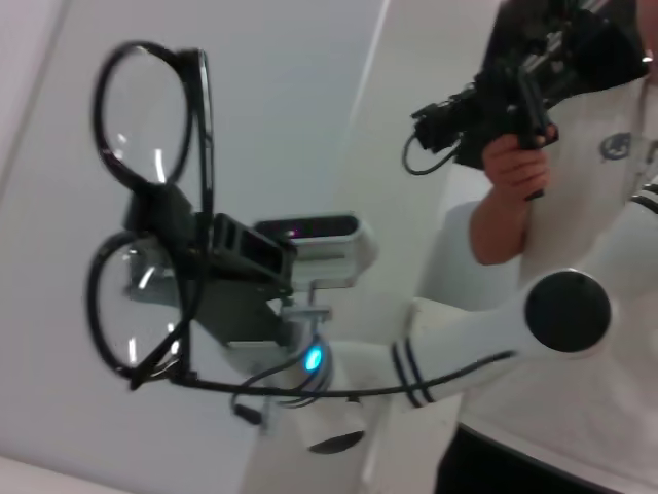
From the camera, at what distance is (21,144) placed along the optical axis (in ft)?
2.607

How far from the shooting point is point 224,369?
78.8 cm

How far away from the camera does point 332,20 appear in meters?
0.821

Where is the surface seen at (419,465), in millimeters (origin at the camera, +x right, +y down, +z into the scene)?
(257, 569, 1667)

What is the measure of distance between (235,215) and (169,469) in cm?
32.5

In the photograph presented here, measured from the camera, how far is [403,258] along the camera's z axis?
1.695 meters

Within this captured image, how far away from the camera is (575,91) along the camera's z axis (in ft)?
3.500

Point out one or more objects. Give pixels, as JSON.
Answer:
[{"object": "person", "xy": [534, 154]}, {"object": "glasses", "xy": [148, 113]}]

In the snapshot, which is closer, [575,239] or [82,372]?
[82,372]

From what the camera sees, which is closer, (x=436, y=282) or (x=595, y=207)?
(x=595, y=207)

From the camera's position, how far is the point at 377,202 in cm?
169.6

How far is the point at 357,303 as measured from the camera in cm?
168.0

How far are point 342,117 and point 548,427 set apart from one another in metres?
0.507

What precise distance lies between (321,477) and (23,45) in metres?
1.339

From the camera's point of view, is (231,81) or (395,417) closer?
(231,81)

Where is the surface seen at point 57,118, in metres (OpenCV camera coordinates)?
(-0.336, -0.167, 0.800)

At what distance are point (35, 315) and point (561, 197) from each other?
779mm

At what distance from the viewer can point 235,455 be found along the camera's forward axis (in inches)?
30.96
